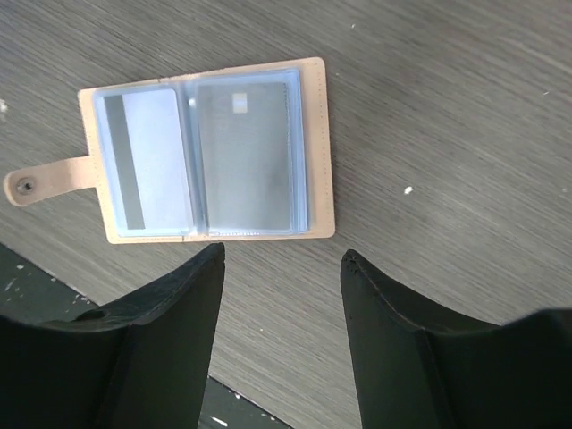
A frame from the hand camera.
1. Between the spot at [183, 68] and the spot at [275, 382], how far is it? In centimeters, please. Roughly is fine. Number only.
22
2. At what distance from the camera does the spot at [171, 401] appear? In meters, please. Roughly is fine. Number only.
0.08
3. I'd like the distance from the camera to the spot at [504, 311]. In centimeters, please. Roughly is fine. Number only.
21
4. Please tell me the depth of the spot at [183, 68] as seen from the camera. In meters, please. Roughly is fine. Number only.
0.21
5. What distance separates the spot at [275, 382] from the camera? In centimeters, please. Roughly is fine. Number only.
25
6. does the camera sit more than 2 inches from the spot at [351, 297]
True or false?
true
